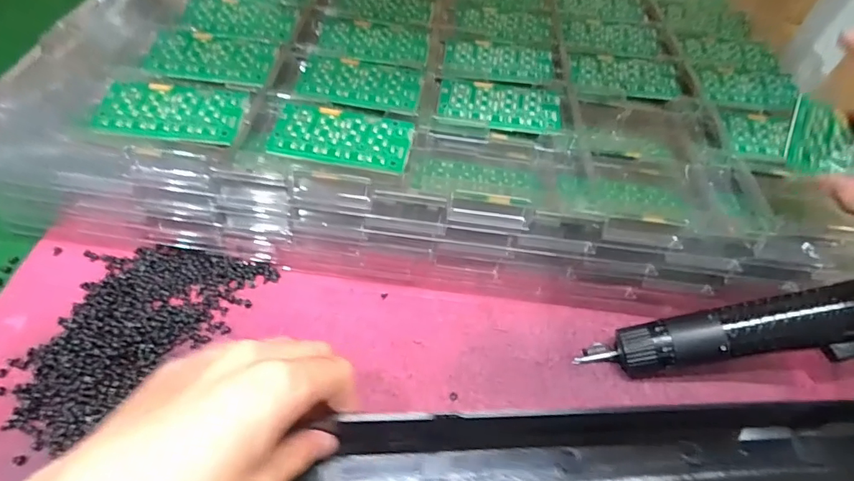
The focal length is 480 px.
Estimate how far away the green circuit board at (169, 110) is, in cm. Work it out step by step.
Opposite edges: (100, 104), (243, 119)
Physical span ≈ 9.8 cm
Span in pixels = √((243 − 100)² + (119 − 104)²) = 144 px
Distance from the camera = focal length × physical span / span in pixels = 480 × 9.8 / 144 = 32.7 cm
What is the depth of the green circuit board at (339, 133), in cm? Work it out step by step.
Opposite edges: (273, 126), (409, 149)
Physical span ≈ 9.5 cm
Span in pixels = √((409 − 273)² + (149 − 126)²) = 138 px
Distance from the camera = focal length × physical span / span in pixels = 480 × 9.5 / 138 = 33.0 cm
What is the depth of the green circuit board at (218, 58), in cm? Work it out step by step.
Opposite edges: (149, 49), (273, 67)
Physical span ≈ 9.6 cm
Span in pixels = √((273 − 149)² + (67 − 49)²) = 125 px
Distance from the camera = focal length × physical span / span in pixels = 480 × 9.6 / 125 = 36.9 cm
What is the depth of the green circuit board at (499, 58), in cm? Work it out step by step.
Opposite edges: (444, 54), (554, 68)
Physical span ≈ 9.7 cm
Span in pixels = √((554 − 444)² + (68 − 54)²) = 111 px
Distance from the camera = focal length × physical span / span in pixels = 480 × 9.7 / 111 = 41.9 cm
